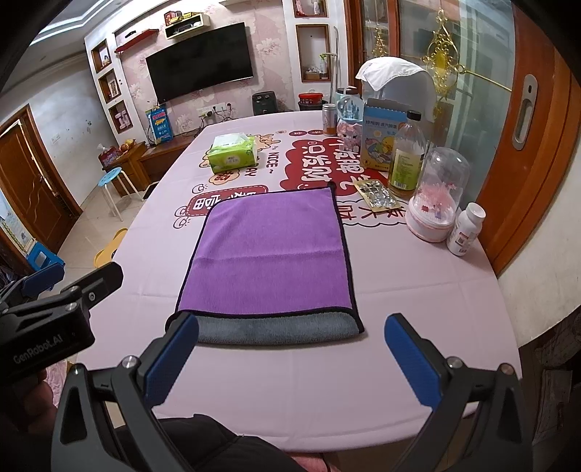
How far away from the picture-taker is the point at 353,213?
17.52 inches

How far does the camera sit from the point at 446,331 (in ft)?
0.881

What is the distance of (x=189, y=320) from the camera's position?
0.099 meters

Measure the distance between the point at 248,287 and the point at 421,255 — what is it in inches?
12.40

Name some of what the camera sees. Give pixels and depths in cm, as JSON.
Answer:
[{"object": "towel", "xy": [268, 250], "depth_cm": 39.9}]

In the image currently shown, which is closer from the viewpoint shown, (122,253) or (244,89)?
(122,253)

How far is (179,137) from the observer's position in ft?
6.760

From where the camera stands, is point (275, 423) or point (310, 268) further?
point (310, 268)

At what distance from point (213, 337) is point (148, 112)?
2737mm

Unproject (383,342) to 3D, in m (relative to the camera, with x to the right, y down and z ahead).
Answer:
(0.131, 0.132, 0.278)

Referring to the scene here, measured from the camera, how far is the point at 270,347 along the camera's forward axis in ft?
0.961

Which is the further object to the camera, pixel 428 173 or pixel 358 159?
pixel 358 159

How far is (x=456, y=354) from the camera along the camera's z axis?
0.794 feet

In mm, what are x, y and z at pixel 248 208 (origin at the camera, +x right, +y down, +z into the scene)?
(-95, -90, 477)

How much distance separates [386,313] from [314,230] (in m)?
0.202

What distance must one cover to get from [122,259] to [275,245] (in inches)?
15.47

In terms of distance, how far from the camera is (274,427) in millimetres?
219

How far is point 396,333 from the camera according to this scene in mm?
95
